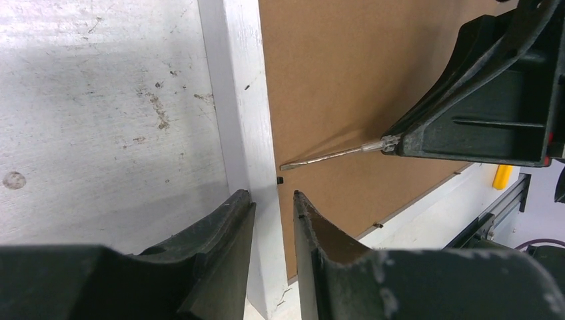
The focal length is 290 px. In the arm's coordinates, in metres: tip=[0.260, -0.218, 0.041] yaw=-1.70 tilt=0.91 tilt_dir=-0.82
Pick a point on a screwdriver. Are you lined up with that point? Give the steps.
Screwdriver: pixel (385, 145)
Spot straight below the gripper: (261, 192)
Gap right in the picture ≈ 0.076 m
Gap up in the picture ≈ 0.022 m
Picture right, in the arm's axes = (cos(yaw), sin(yaw)) = (cos(-1.70), sin(-1.70)) = (-0.129, -0.992)
Picture up, in the arm's axes = (-sin(yaw), cos(yaw)) = (0.992, -0.129)
Move = gap right * picture right + gap up * picture up = 0.076 * (-0.129, -0.992) + 0.022 * (0.992, -0.129) = (0.012, -0.078) m
New position = tip + move = (0.260, -0.218) + (0.012, -0.078) = (0.272, -0.296) m
Distance to move = sqrt(0.012^2 + (-0.078)^2) = 0.079 m
Lined up (within 0.02 m)? 0.079 >= 0.02, so no
